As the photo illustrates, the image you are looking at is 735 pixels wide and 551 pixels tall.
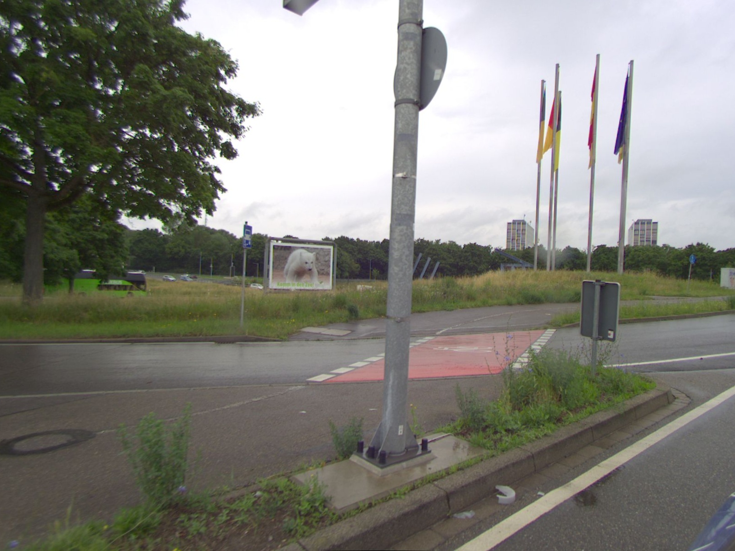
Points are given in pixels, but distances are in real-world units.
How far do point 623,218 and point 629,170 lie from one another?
5161mm

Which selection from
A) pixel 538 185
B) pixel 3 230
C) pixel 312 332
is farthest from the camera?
pixel 538 185

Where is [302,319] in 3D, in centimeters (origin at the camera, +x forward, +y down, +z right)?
(1488, 136, -210)

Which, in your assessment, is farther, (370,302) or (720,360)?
(370,302)

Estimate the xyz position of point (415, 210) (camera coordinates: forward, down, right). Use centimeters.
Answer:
(330, -46, 35)

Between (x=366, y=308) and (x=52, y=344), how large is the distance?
9541mm

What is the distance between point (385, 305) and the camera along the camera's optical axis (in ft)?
61.3

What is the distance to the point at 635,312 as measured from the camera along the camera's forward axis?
668 inches

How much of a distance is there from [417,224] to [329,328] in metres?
11.0

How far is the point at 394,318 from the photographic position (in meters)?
16.2

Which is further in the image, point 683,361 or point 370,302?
point 370,302

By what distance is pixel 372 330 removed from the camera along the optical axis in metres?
13.8

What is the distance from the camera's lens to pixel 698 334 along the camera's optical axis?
12142mm

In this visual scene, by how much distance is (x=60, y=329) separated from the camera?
1237cm

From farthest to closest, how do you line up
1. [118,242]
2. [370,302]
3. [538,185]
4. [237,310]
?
[118,242], [538,185], [370,302], [237,310]

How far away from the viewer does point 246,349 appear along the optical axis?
1022cm

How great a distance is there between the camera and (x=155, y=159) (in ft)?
47.8

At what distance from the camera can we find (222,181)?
18.7 m

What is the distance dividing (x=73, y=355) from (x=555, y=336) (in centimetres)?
1129

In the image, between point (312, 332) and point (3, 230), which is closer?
point (312, 332)

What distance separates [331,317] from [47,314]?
897cm

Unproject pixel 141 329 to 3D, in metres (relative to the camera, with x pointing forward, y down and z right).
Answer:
(12.20, 1.37, -5.94)

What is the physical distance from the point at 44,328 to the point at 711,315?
24.0m
